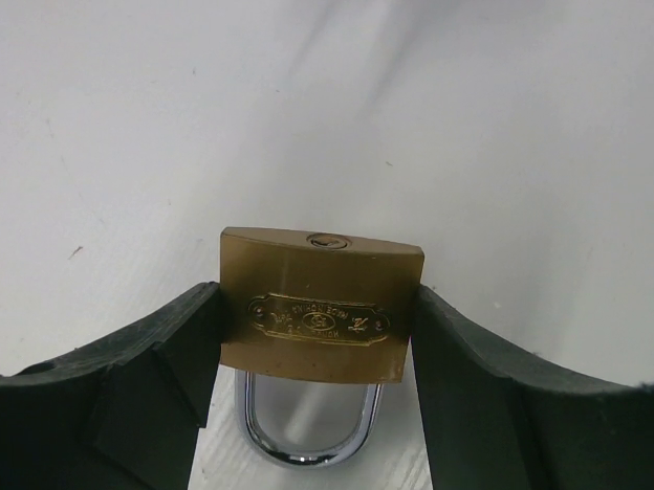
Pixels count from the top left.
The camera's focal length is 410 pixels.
| deeper object, the spot at (483, 231) vs the spot at (339, 260) | The spot at (483, 231) |
| range to the spot at (523, 87) | 19.9 cm |
| the spot at (411, 130) to the spot at (339, 260) dist | 9.8 cm |
| the spot at (94, 64) distance from viewpoint | 22.0 cm |
| depth at the spot at (123, 16) | 22.6 cm |
| the spot at (397, 255) depth value | 13.2 cm |
| distance between the spot at (483, 231) and the spot at (397, 255) | 7.2 cm |
